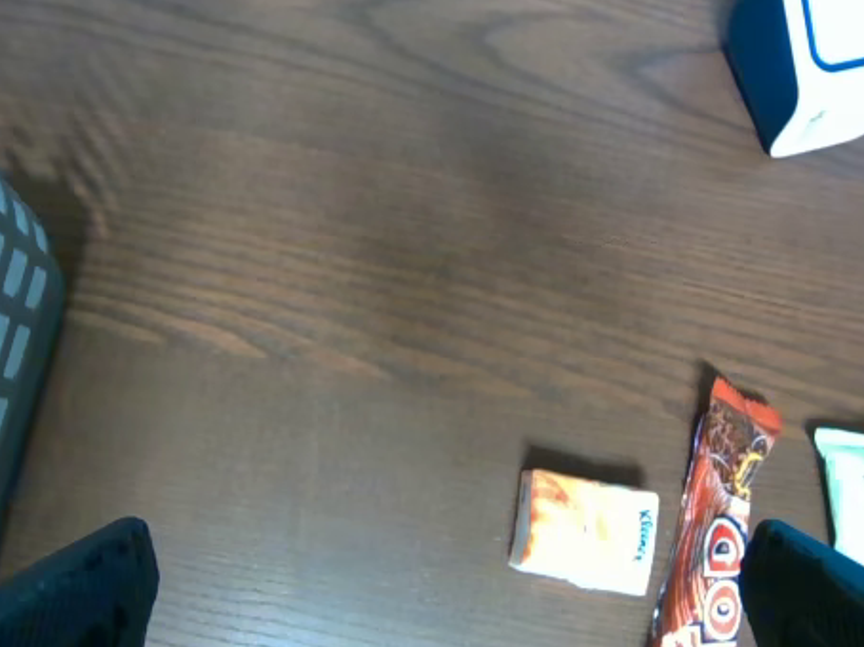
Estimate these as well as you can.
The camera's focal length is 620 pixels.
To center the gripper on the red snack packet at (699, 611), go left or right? Right
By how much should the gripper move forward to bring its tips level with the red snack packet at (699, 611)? 6.3 in
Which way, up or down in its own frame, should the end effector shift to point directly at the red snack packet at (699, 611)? Down
